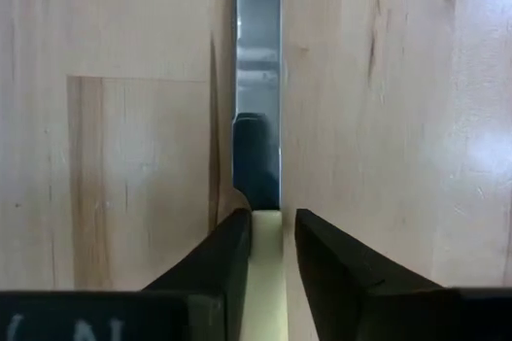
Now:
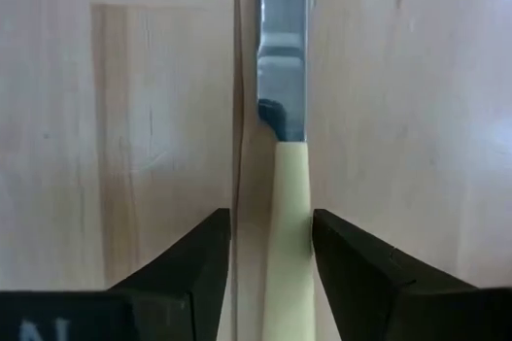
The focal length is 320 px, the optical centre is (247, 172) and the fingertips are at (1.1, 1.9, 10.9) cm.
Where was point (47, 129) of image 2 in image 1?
[18, 199]
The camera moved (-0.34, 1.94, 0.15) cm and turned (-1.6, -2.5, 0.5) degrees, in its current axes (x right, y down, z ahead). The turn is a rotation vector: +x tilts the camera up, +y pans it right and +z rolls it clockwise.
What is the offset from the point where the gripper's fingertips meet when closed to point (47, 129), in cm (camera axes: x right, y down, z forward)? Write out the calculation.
Same point in image 1: (18, 199)
Lens distortion: small
Corrected for the turn = (18, 199) rotated by (1.6, 2.5, -0.5) degrees = (39, 191)
Shift in y = 191 - 129 = 62 px
Pixels from centre = 191 - 172 = 19 px
Depth = (focal length * move down - pixels from centre * move ahead) / shift = (320 * 1.94 - 19 * 0.15) / 62 = (620.8 - 2.85) / 62 = 617.95 / 62 = 10.0 cm
Right of the camera = (x - centre x) * depth / focal length = (47 - 247) * 10.0 / 320 = -6.2 cm
Down from the camera = (y - centre y) * depth / focal length = (129 - 172) * 10.0 / 320 = -1.3 cm
Offset = (right, down, depth) - fingertips = (-6.2, -1.3, 10.0) - (1.1, 1.9, 10.9) = (-7.3, -3.2, -0.9) cm
Would closing now pinch that exact spot? no
